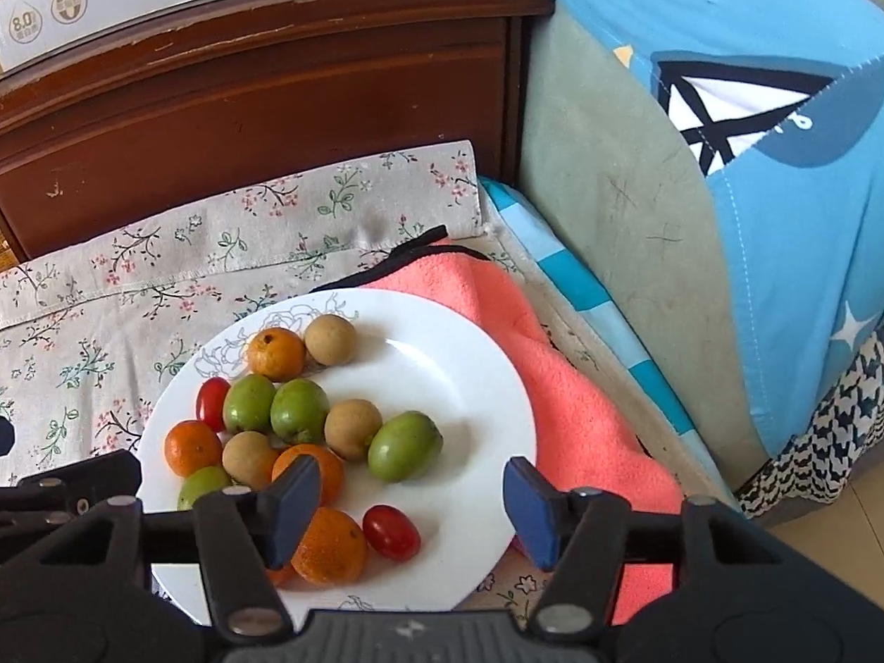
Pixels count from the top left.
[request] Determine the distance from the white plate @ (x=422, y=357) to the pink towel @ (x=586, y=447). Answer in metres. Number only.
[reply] 0.097
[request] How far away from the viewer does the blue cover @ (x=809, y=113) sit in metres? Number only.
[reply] 0.145
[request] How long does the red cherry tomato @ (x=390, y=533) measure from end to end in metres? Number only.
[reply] 0.027
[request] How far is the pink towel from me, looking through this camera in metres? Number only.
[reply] 0.232
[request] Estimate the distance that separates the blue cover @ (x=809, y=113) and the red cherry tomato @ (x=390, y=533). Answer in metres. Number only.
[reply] 0.241
